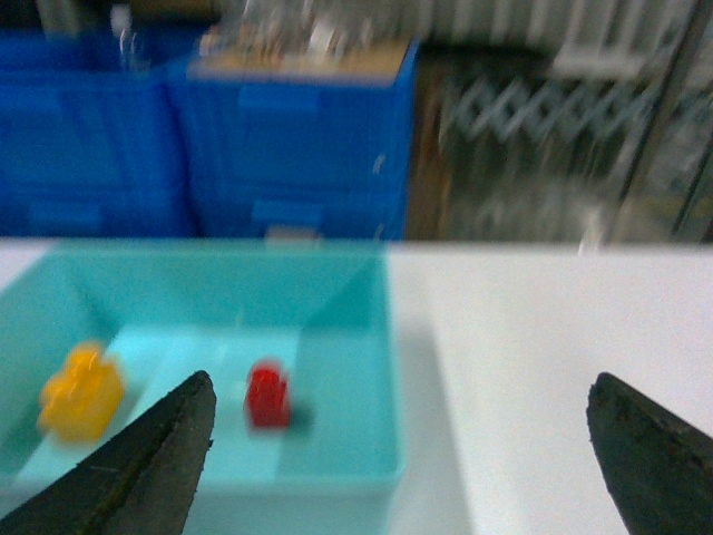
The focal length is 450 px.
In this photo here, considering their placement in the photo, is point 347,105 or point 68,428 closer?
point 68,428

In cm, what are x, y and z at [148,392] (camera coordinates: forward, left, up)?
(39.5, 19.0, -10.1)

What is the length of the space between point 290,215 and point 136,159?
0.220m

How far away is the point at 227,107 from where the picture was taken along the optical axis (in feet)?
1.940

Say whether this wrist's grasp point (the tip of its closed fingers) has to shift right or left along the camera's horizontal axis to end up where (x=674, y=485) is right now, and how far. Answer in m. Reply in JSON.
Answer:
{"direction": "right", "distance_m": 0.045}

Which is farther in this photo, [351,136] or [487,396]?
[351,136]

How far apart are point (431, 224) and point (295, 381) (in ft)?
2.555

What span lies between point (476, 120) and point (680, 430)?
153.2 centimetres

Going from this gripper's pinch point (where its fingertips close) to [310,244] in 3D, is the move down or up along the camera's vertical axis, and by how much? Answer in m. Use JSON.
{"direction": "up", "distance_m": 0.076}

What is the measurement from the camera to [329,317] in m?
0.456

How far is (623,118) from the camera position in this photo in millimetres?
1460

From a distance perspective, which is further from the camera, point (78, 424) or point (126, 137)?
point (126, 137)

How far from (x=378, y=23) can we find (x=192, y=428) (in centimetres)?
88.5

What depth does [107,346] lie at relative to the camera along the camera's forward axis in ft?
1.461

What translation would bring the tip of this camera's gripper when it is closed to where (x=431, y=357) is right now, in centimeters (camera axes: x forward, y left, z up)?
(34.4, -5.9, -5.5)

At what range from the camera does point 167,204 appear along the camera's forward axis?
64.4cm

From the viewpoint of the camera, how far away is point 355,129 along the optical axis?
58.5 centimetres

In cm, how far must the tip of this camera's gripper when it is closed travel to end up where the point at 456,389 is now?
33.0

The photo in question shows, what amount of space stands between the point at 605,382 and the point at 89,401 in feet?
1.202

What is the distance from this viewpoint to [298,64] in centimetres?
70.5

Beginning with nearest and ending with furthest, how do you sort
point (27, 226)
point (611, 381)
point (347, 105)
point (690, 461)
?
1. point (690, 461)
2. point (611, 381)
3. point (347, 105)
4. point (27, 226)

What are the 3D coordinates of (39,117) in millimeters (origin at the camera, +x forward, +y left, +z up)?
(575, 418, 210)

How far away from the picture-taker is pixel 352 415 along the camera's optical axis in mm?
379

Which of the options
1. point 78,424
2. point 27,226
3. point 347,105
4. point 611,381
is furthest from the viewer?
point 27,226

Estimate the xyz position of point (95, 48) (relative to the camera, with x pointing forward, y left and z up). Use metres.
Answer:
(0.892, 0.537, 0.465)

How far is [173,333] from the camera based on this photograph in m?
0.463

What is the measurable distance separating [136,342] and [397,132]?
410 mm
